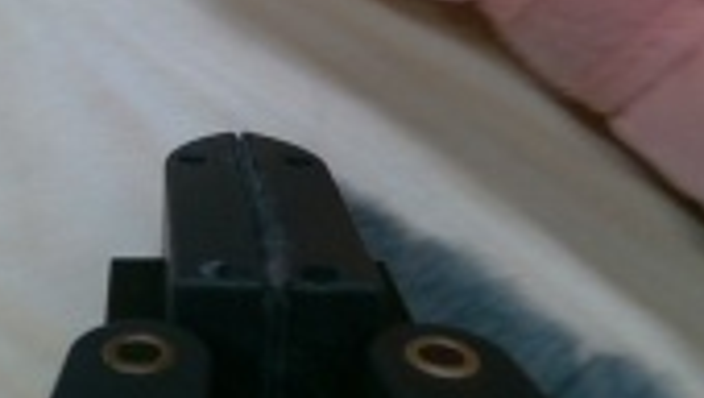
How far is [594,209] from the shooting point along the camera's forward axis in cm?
13.2

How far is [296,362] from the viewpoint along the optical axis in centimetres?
7.7

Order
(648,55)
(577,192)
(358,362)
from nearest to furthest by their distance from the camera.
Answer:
(358,362)
(648,55)
(577,192)

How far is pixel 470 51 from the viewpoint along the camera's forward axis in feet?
0.45

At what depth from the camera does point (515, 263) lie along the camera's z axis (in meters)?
0.13

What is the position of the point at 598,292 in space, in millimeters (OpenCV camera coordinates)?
(31, 12, 128)

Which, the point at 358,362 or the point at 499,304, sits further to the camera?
the point at 499,304

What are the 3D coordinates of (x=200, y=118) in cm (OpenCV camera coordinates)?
(-2.2, -1.2, 12.8)

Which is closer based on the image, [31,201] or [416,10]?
[31,201]

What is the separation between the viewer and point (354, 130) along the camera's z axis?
131 millimetres

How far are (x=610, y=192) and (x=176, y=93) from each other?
0.201 feet

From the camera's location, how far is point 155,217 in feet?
0.40

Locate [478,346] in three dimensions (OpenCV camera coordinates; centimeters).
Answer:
(0.9, 1.1, 7.5)

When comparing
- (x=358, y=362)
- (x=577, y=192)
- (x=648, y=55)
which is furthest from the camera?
(x=577, y=192)

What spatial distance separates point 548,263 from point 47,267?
2.62 inches

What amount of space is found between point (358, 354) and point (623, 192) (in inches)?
2.68

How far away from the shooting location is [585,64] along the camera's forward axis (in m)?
0.12

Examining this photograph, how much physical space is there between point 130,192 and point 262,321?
2.05 inches

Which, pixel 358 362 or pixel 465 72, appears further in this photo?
pixel 465 72

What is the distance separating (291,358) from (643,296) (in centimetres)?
6.6

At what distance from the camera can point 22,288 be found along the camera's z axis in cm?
11.5

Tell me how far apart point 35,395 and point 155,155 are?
0.04 m

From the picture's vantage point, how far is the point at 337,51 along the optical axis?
135 millimetres
